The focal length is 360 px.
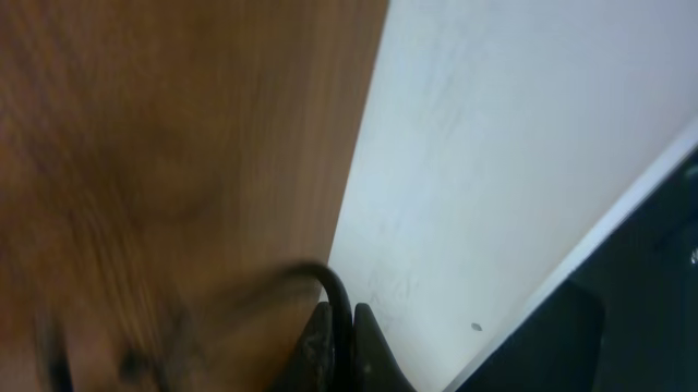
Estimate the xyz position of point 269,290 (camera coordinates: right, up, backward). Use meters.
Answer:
(-0.146, -0.171, -0.646)

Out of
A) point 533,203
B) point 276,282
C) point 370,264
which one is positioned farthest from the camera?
point 370,264

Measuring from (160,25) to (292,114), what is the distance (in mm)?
193

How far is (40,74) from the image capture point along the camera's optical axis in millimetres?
213

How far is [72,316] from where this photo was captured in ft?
1.055

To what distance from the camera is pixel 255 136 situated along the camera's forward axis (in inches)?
15.72

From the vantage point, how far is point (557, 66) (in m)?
0.398

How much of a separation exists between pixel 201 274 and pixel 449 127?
392 millimetres

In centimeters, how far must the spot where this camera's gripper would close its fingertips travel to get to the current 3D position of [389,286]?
67.2

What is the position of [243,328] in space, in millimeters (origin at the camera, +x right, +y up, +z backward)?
(-192, -238, -638)

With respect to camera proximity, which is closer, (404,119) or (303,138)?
(303,138)

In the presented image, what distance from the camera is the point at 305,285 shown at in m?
0.792

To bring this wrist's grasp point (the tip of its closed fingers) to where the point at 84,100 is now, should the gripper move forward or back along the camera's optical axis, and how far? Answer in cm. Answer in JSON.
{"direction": "forward", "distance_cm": 14.4}

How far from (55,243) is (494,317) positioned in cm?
61.7

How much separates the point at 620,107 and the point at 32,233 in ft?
1.818

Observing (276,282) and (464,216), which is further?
(276,282)

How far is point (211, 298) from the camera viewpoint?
0.499 m

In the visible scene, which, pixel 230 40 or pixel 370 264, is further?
pixel 370 264

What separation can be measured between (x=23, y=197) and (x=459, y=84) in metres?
0.461

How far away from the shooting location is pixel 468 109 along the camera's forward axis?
479 millimetres

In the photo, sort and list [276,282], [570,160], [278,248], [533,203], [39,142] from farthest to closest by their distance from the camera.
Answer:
[276,282], [278,248], [533,203], [570,160], [39,142]

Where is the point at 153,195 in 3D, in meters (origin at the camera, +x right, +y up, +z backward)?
(-0.183, 0.001, -0.327)

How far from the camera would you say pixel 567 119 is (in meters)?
0.415

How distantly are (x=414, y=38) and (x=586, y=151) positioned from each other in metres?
0.259

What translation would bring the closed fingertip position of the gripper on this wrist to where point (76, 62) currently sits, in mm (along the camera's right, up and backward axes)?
(-174, 120, -129)

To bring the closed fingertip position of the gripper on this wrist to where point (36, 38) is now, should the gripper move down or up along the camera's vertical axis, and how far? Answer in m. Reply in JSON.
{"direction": "up", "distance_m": 0.125}

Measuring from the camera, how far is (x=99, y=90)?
243 mm
